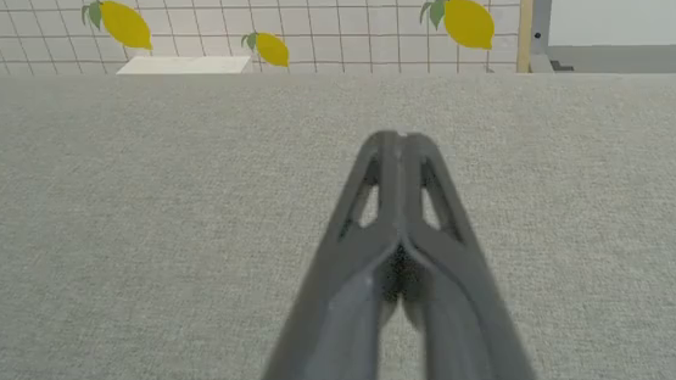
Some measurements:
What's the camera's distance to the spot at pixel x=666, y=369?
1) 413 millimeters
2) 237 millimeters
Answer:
2)
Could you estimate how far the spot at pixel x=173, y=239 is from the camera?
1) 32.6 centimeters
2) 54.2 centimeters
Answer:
1)
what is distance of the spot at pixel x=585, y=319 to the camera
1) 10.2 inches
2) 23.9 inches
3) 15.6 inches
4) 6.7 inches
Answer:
1)
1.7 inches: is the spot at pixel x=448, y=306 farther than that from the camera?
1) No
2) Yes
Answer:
2)
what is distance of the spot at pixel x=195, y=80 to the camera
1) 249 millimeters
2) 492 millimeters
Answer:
2)
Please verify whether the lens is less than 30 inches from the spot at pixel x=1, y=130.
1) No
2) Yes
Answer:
2)
